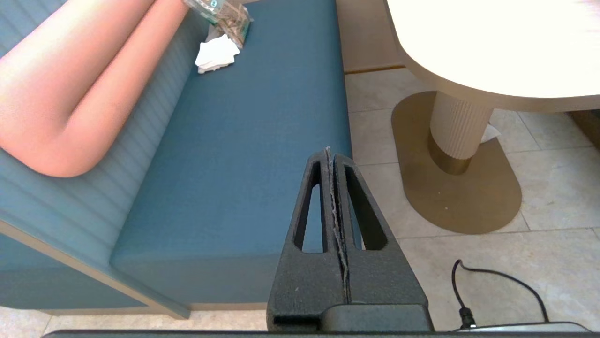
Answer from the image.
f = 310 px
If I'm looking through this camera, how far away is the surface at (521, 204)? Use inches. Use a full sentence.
The estimated depth of the surface at (521, 204) from the camera is 41.0 inches.

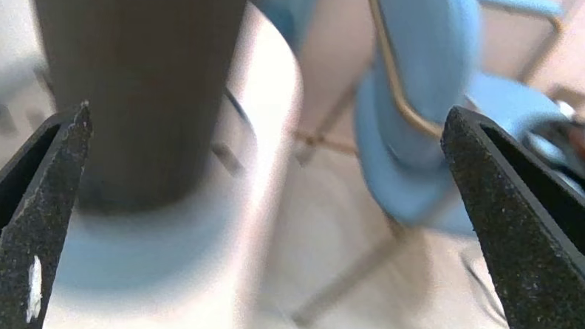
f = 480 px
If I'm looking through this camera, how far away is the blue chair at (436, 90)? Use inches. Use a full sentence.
The estimated depth of the blue chair at (436, 90) from the camera is 26.3 inches.

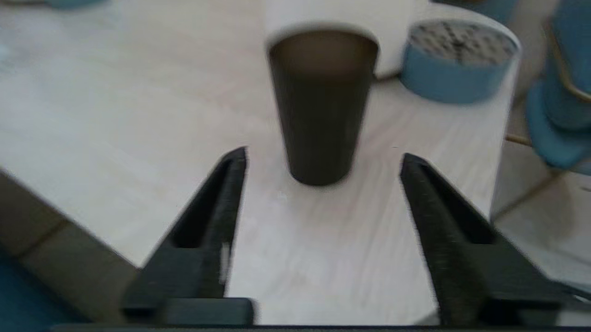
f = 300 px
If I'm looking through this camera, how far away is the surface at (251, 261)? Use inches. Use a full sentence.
The estimated depth of the surface at (251, 261) from the camera is 9.8 inches.

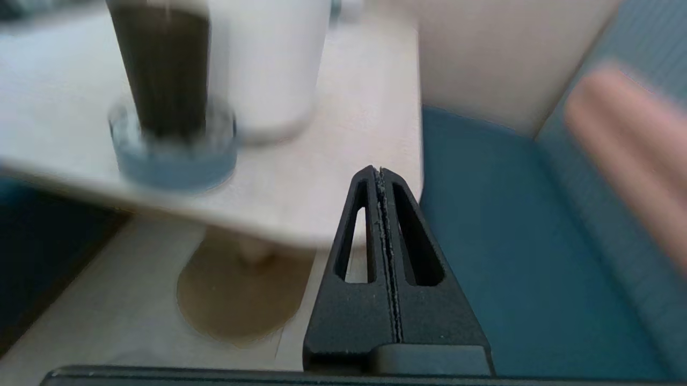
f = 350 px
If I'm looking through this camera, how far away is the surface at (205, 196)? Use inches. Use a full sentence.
The estimated depth of the surface at (205, 196) from the camera is 14.1 inches.

